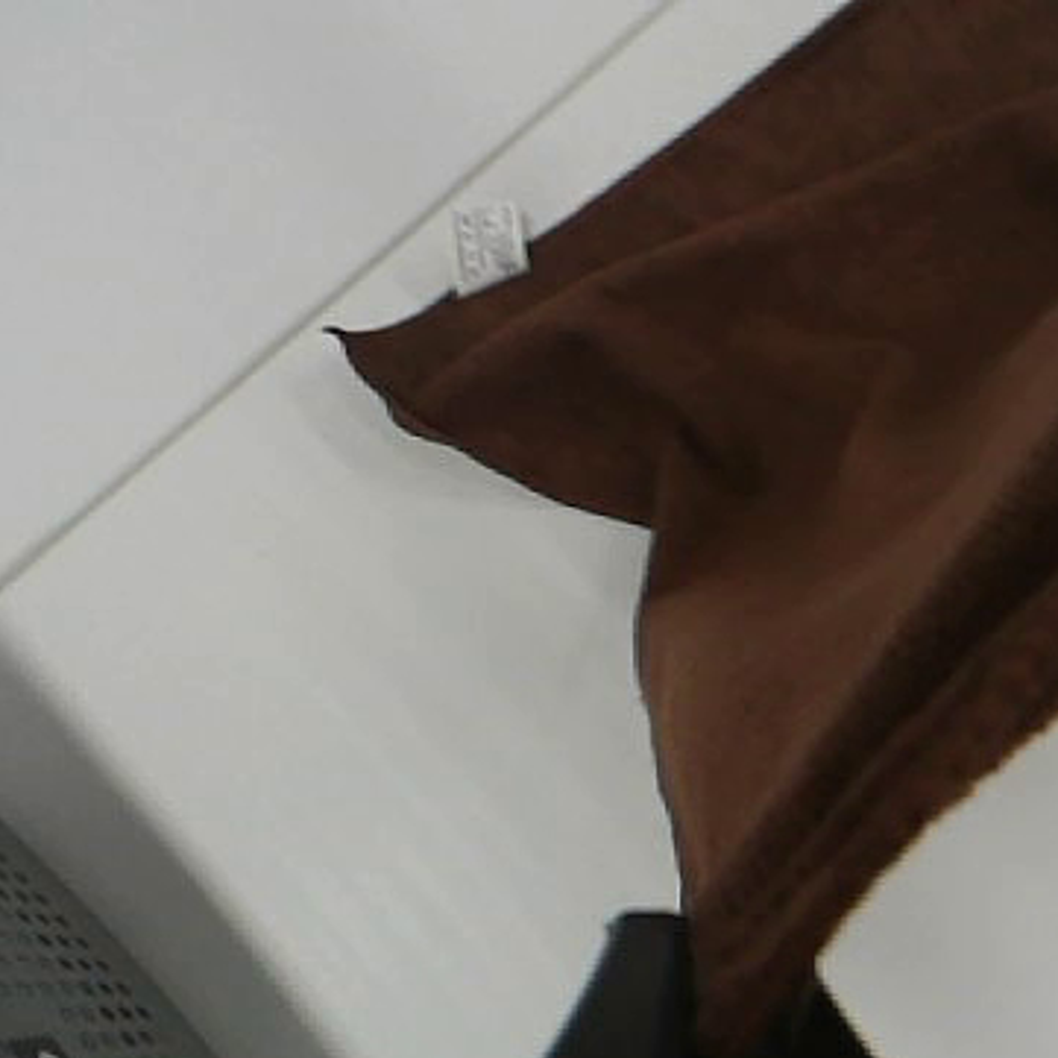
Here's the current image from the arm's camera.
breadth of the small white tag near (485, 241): 0.03 meters
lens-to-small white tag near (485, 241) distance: 0.51 meters
